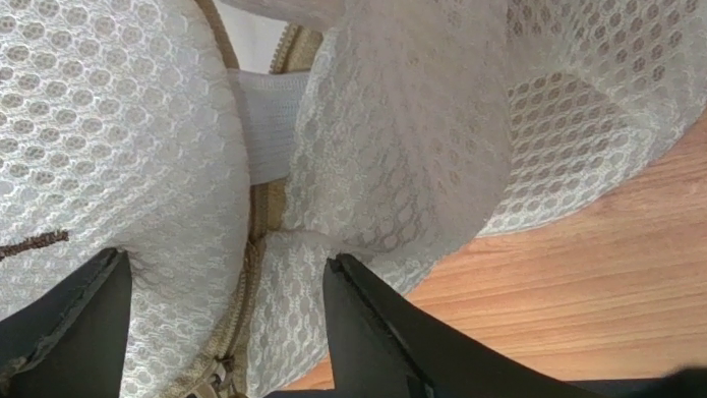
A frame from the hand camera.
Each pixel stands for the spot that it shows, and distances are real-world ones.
From point (239, 81) to point (541, 87) it is 3.4 inches.
Between point (473, 93) and point (35, 373), the object deeper in the scene is point (473, 93).
The vector from point (616, 98) to point (220, 274) has a length of 4.0 inches.
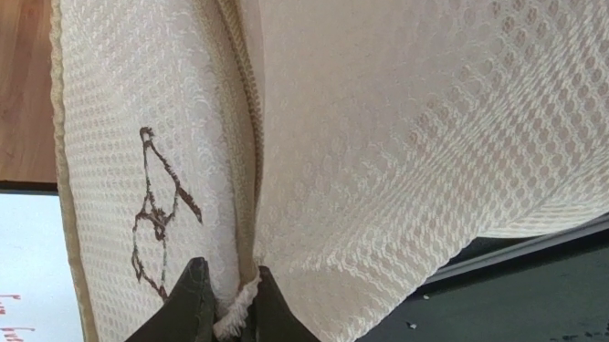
From point (581, 98) to point (534, 336) it is 8.5 inches.
Between point (371, 6) and point (20, 302), the object deeper in the scene is point (20, 302).
The vector from point (7, 240) to point (371, 6) has a length of 11.1 inches.
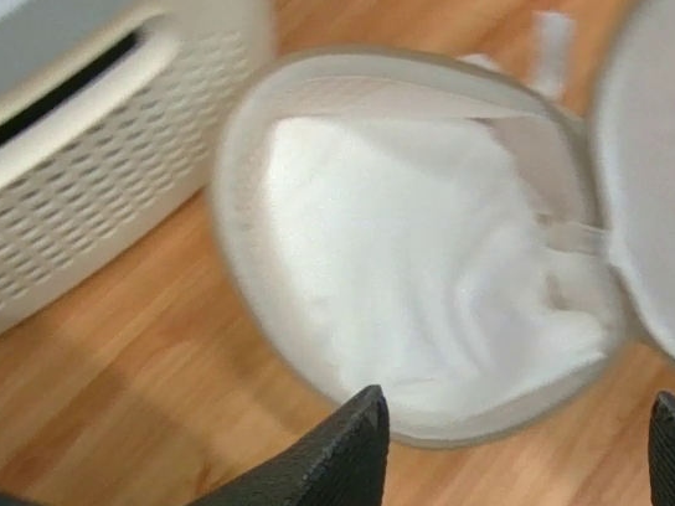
From point (40, 122) to point (670, 186) it is 7.8 inches.
Between point (40, 122) and point (670, 186), the object deeper in the scene is point (40, 122).
The vector from point (388, 91) to point (170, 444) has a length of 7.3 inches.
